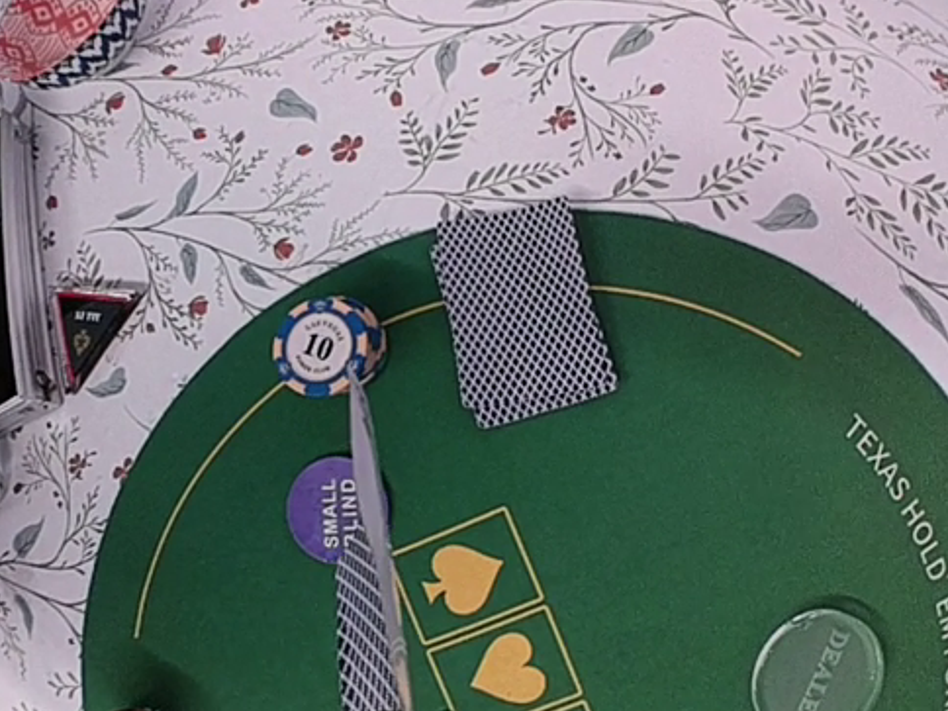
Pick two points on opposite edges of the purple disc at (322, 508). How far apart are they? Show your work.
Actual size ≈ 4.5 cm
Edges: (315, 463), (331, 563)
Size in pixels = sqrt((331 - 315)^2 + (563 - 463)^2) = 101 px
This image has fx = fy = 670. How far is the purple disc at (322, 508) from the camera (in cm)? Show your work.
Depth = focal length * actual size / size in pixels = 670 * 4.5 / 101 = 29.9 cm
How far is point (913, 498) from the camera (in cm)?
23.1
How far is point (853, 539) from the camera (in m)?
0.24
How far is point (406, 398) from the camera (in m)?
0.29
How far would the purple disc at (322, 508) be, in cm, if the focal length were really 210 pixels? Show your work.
Depth = focal length * actual size / size in pixels = 210 * 4.5 / 101 = 9.4 cm
